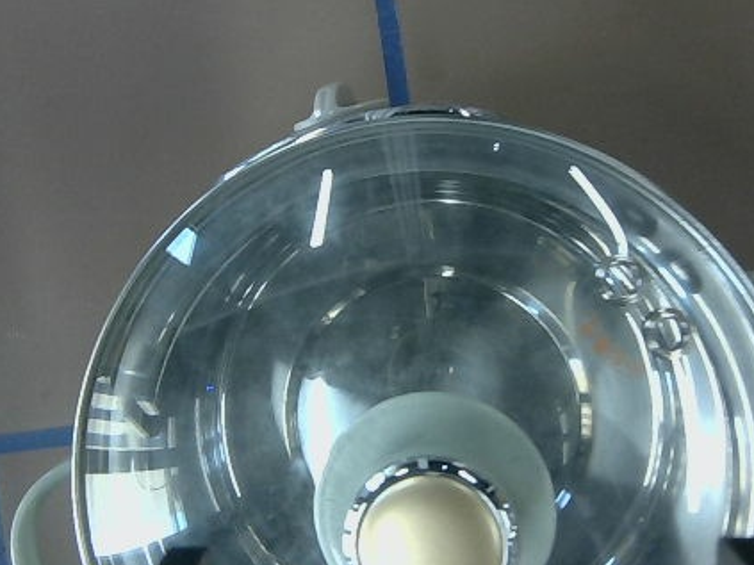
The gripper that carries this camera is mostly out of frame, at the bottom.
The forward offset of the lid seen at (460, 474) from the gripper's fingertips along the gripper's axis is 5 cm.
